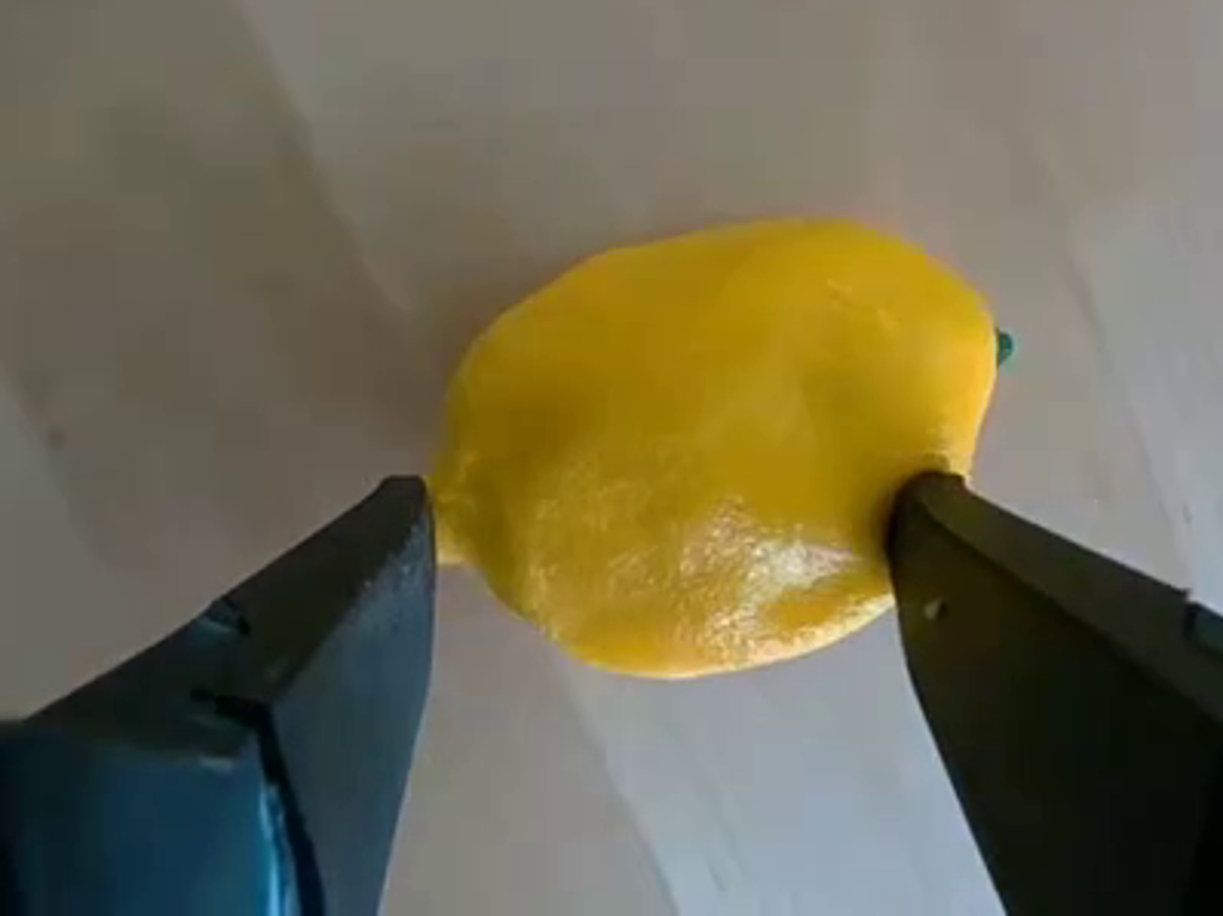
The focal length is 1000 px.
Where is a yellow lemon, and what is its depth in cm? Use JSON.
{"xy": [703, 399], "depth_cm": 9.8}
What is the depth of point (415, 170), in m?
0.127
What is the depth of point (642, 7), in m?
0.128
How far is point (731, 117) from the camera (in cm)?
13.1
